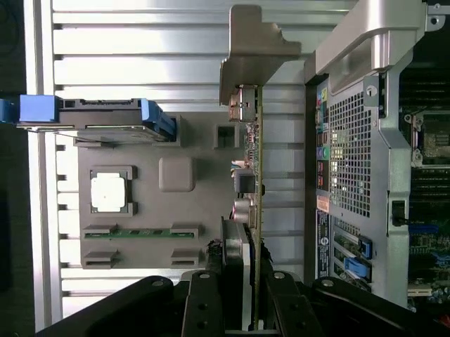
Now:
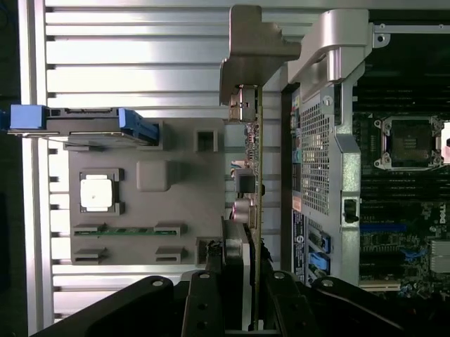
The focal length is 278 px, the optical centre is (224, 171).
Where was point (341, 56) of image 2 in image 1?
[390, 41]
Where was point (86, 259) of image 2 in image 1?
[97, 263]
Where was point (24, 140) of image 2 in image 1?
[31, 135]
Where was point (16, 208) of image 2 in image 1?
[18, 207]
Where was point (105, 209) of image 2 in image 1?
[118, 209]
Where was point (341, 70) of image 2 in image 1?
[389, 56]
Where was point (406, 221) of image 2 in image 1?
[437, 222]
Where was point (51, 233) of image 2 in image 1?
[60, 235]
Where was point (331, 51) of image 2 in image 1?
[377, 36]
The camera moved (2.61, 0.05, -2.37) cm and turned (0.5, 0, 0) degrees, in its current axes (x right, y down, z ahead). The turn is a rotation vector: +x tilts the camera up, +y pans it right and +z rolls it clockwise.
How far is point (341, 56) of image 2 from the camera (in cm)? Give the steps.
Same point in image 1: (390, 41)
Lens distortion: small
Without the rotation = (390, 41) rotated by (-0.5, 0, 0) degrees = (389, 44)
Shift in x = 389 - 341 = 48 px
Pixels from centre = 389 - 224 = 165 px
Depth = (focal length × move right - pixels from centre × move ahead) / shift = (278 × 2.61 - 165 × (-2.37)) / 48 = (725.58 - (-391.05)) / 48 = 1116.63 / 48 = 23.3 cm
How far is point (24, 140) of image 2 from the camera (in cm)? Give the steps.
Same point in image 1: (31, 135)
Lens distortion: small
Without the rotation = (31, 135) rotated by (-0.5, 0, 0) degrees = (31, 137)
Shift in x = 31 - 24 = 7 px, too small to triangulate
Depth by eye ≈ 38.9 cm
